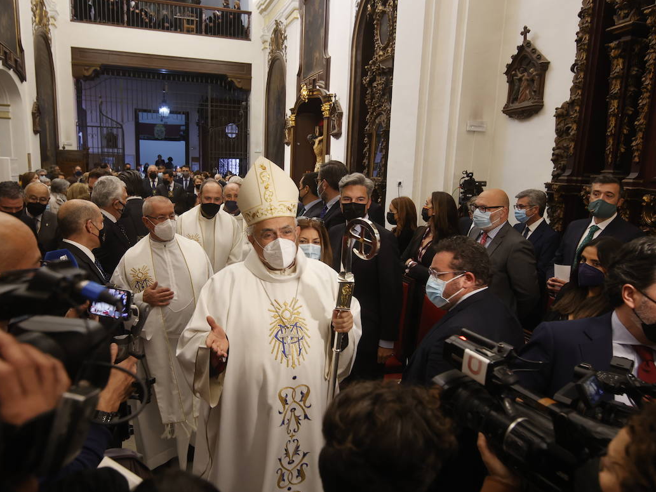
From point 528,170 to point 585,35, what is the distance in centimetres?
143

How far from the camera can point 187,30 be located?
52.7 ft

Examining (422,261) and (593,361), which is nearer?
(593,361)

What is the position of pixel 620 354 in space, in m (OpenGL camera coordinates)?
(1.04, -0.39, -1.74)

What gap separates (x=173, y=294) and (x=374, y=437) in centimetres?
220

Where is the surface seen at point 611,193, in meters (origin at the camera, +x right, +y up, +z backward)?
(2.23, 0.41, -3.85)

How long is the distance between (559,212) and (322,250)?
265 centimetres

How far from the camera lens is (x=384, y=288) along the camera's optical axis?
3.18 metres

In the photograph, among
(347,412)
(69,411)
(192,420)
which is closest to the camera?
(69,411)

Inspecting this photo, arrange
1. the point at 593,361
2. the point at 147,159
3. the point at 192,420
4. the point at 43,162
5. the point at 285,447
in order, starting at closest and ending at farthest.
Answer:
1. the point at 593,361
2. the point at 285,447
3. the point at 192,420
4. the point at 43,162
5. the point at 147,159

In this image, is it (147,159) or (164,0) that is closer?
(164,0)

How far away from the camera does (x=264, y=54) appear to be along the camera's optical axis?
16418 mm

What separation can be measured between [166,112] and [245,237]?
1735 centimetres

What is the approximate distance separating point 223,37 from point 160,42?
2.16 m

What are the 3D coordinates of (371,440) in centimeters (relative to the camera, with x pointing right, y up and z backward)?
(9, -42, -101)

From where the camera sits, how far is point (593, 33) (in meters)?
4.33

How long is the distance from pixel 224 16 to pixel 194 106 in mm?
5693

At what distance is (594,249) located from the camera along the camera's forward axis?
2.53 metres

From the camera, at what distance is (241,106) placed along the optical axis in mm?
17690

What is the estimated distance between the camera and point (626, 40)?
161 inches

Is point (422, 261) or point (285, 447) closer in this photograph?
point (285, 447)

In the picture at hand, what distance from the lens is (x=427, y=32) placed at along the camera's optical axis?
19.2 ft

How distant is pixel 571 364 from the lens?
5.76 feet
